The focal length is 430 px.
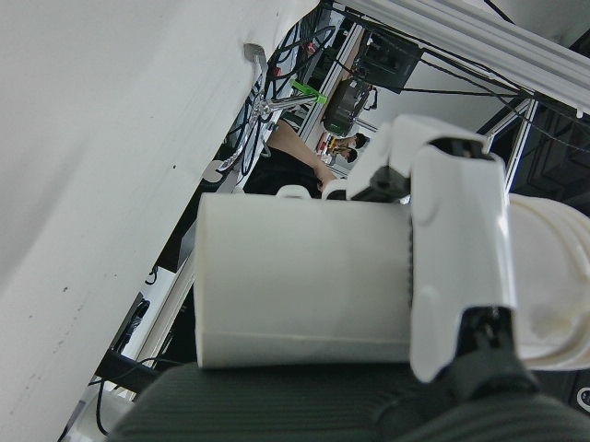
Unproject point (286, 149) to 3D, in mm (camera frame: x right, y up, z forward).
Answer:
(-35, 264, 1519)

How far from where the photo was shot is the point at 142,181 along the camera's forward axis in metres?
0.355

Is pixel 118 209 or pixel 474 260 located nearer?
pixel 474 260

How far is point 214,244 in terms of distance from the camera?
0.349ft

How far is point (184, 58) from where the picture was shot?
32.9 cm

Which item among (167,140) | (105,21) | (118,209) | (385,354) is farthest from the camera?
(167,140)

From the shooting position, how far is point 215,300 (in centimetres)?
10.2

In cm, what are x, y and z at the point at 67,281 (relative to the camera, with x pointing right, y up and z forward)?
(-16.5, -4.1, 30.7)

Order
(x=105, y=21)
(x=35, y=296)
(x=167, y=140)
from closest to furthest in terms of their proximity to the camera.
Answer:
(x=105, y=21), (x=35, y=296), (x=167, y=140)

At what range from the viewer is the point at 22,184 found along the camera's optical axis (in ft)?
0.714

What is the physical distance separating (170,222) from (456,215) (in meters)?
0.424

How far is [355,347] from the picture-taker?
0.103 meters

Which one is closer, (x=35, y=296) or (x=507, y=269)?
(x=507, y=269)

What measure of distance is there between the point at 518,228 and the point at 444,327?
0.176 feet

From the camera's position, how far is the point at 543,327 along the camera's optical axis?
0.376ft

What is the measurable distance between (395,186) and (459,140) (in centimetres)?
2.1

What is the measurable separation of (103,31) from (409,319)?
0.216m

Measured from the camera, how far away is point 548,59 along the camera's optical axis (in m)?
0.566

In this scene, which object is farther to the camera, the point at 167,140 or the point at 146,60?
the point at 167,140

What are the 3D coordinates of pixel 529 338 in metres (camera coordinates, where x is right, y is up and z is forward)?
(0.063, -0.031, 0.115)

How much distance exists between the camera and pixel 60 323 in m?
0.325

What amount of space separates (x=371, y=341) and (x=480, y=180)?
46 millimetres

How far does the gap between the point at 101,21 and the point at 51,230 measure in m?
0.126
